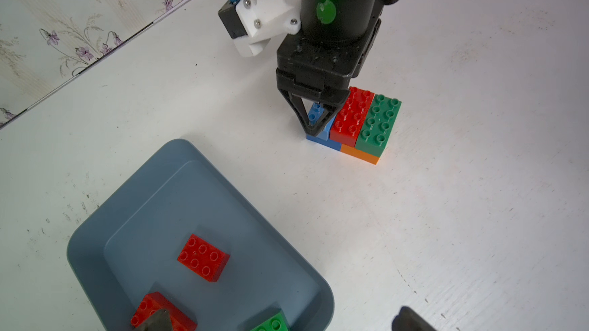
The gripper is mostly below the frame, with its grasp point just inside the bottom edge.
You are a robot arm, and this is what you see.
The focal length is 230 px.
What distance lies between the orange brick at <347, 149> and the tips of the gripper, in mm? No need to be exact. 229 millimeters
Give the along-axis distance from the fingertip plane to the blue-grey plastic tray at <177, 198>. Report lengths in mm. No need to be exact. 207 millimeters
Tool tip moves 400 millimeters along its heading. Still short of the green oblong brick at <376, 130> afterwards? Answer yes or no. no
